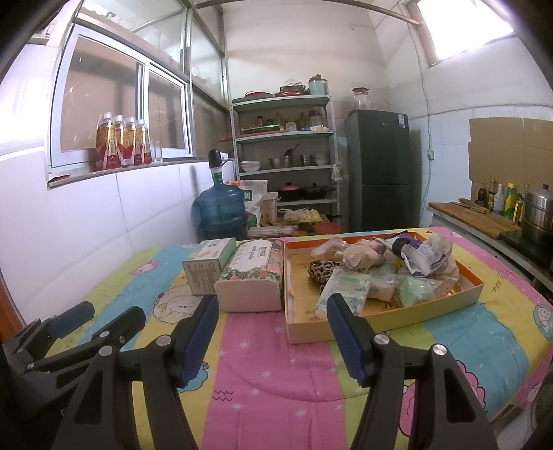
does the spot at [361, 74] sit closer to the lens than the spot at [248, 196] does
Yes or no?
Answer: No
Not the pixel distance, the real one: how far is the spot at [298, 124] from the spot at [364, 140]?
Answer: 0.77 m
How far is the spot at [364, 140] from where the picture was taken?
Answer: 1.63 m
